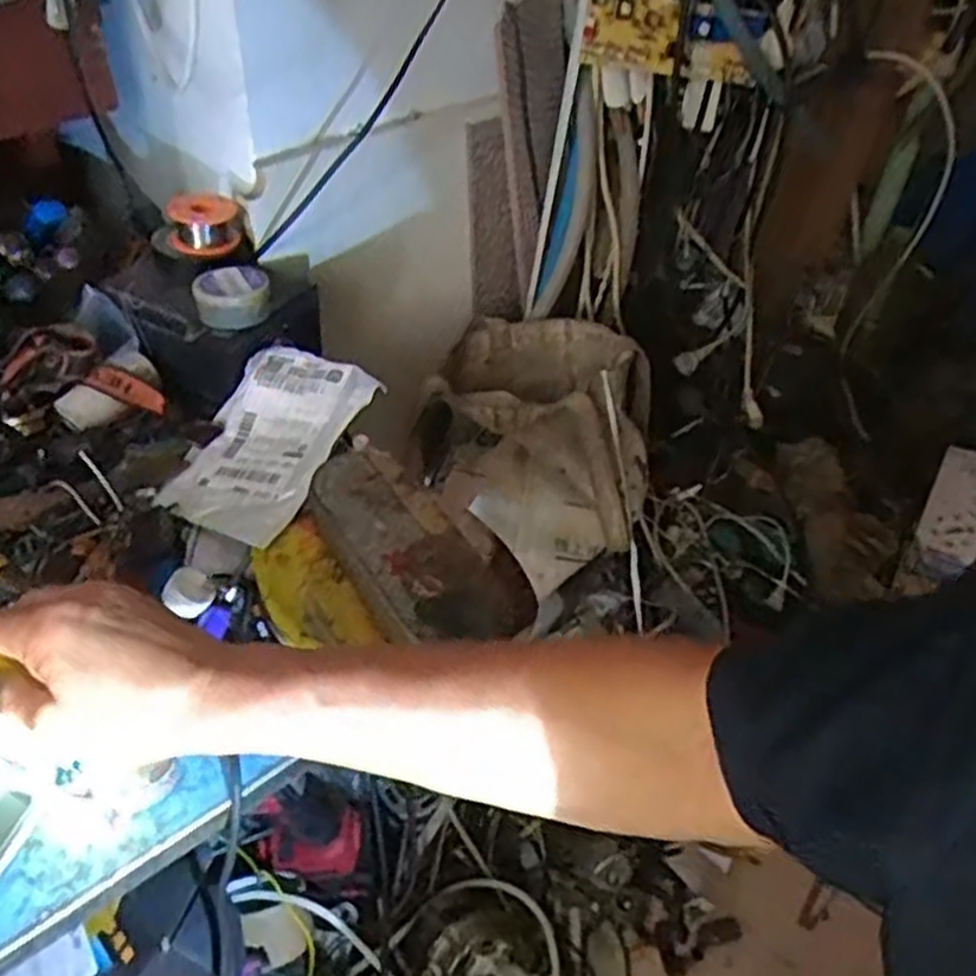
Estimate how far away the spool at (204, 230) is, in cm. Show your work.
Endpoints: (165, 222), (242, 222)
True span: about 6.3 cm
Apparent span = 242 - 165 = 77 px
Focal length: about 870 px
Depth = focal length * true span / apparent span = 870 * 6.3 / 77 = 71.2 cm
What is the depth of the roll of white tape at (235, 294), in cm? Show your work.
Endpoints: (191, 293), (270, 293)
True span: about 6.0 cm
Apparent span = 270 - 191 = 79 px
Depth = focal length * true span / apparent span = 870 * 6.0 / 79 = 66.1 cm
